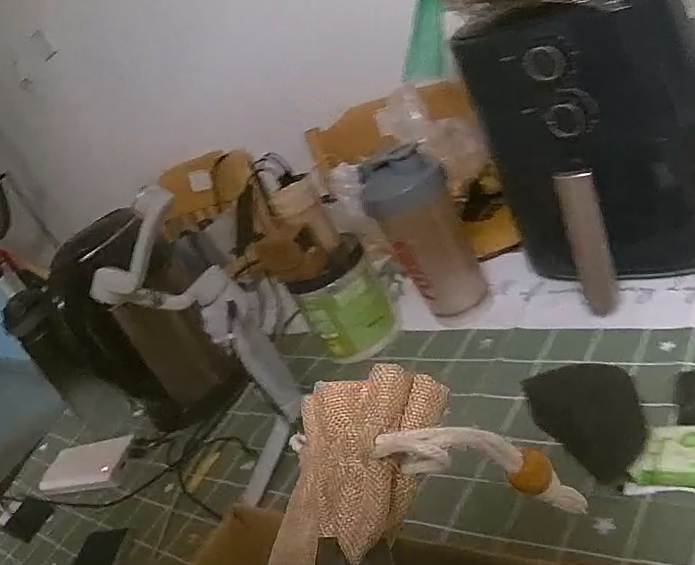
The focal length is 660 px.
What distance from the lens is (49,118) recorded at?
180.9 centimetres

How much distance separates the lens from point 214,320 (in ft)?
2.033

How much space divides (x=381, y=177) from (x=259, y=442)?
310 mm

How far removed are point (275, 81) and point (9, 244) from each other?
139.5 centimetres

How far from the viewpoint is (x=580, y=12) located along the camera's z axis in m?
0.507

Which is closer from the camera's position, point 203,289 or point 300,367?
point 203,289

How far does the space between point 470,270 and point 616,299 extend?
0.170 meters

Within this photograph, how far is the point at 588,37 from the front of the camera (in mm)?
518

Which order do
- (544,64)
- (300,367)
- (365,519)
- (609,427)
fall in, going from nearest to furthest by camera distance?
1. (365,519)
2. (609,427)
3. (544,64)
4. (300,367)

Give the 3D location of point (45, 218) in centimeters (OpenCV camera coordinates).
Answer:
(-104.1, -25.3, 216.8)

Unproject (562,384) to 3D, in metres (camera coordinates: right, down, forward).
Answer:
(0.168, 0.076, 0.502)

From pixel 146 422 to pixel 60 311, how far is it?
0.768 ft

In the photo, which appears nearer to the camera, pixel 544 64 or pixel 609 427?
pixel 609 427

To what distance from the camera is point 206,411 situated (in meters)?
0.807

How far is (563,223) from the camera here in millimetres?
643

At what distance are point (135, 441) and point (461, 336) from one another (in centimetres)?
43.5

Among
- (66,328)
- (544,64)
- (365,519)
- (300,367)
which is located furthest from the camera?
(300,367)

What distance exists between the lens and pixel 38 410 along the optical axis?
3037 millimetres

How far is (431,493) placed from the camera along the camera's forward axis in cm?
53.0

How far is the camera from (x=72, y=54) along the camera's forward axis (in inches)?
62.12

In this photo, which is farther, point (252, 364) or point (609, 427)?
point (252, 364)

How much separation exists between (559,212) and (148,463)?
1.818 ft

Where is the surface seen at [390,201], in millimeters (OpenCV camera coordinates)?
(42, -80, 658)
